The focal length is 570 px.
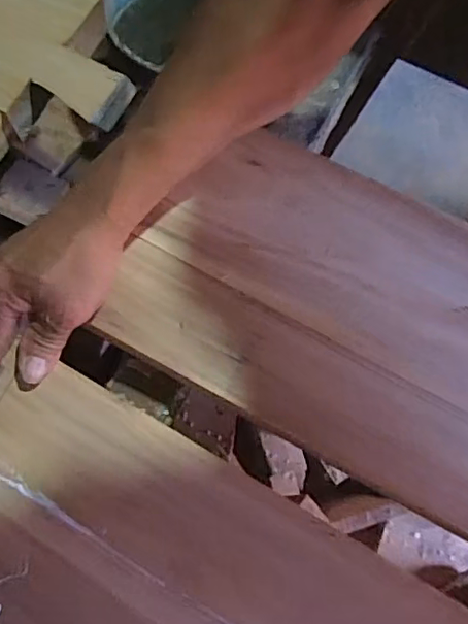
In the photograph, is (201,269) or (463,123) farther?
(463,123)

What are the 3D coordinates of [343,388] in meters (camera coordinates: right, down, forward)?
(0.070, 0.048, 0.404)

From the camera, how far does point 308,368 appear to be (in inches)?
15.88

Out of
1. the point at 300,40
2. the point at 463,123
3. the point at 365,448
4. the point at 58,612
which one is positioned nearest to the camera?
the point at 300,40

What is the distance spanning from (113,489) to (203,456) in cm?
6.1

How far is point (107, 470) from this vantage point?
37.9 cm

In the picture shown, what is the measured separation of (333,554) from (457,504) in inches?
3.37

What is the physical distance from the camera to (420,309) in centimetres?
42.3

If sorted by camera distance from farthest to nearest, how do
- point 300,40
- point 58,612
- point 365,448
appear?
1. point 365,448
2. point 58,612
3. point 300,40

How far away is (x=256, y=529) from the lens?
1.254ft

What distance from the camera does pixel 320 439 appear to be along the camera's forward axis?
15.65 inches

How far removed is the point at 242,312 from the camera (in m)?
0.405

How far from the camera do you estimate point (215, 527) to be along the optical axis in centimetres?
38.0

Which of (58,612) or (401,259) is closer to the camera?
(58,612)

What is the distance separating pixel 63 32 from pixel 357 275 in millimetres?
303

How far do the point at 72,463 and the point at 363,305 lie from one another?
0.223 meters

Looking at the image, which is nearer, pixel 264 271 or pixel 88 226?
pixel 88 226

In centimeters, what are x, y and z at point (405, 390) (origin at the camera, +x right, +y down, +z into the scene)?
(11.1, 4.9, 41.0)

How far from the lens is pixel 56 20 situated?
0.432 metres

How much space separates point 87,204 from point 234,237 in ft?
0.382

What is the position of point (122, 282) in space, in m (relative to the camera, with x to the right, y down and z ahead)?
(-0.079, -0.022, 0.399)

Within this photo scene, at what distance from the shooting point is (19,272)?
339mm

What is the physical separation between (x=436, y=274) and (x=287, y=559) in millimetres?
215
